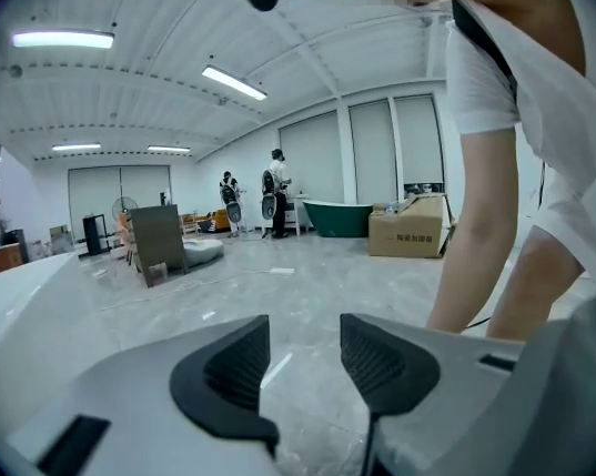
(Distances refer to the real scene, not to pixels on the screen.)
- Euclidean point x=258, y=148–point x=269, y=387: 4.9 m
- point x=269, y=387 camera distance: 0.5 m
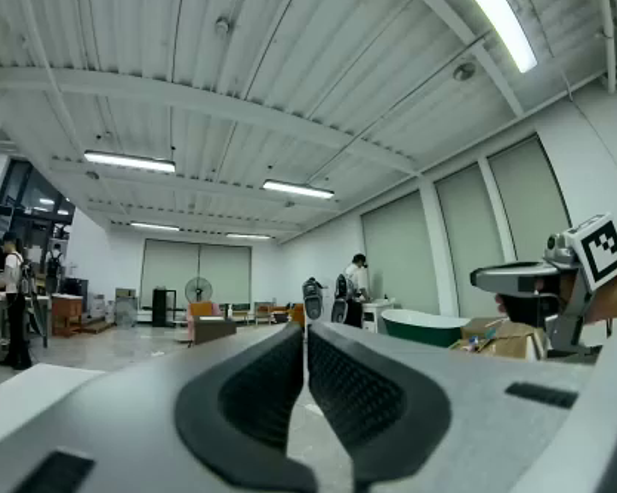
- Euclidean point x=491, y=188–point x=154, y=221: 6.4 m
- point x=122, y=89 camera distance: 1.3 m
